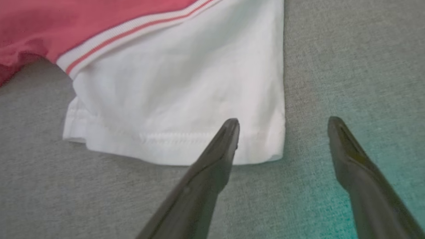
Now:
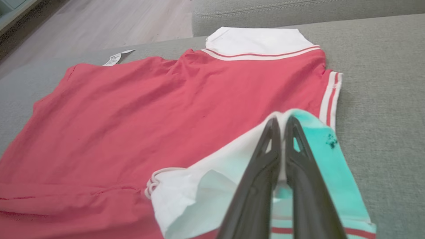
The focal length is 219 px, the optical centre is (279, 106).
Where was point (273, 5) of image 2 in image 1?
out of view
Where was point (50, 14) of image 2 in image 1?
out of view
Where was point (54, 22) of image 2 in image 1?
out of view
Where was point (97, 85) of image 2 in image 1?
out of view
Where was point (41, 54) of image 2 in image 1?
out of view
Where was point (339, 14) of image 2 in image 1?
out of view
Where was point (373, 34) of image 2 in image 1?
out of view
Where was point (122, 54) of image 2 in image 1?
out of view
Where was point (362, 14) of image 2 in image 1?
out of view
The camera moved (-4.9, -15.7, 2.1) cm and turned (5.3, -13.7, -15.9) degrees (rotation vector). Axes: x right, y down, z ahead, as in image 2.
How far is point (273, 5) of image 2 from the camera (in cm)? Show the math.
Same point in image 1: out of view, so can't triangulate
Depth by eye ~ 43.8 cm
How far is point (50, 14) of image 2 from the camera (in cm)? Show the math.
Same point in image 1: out of view, so can't triangulate
Depth by eye ~ 166.1 cm
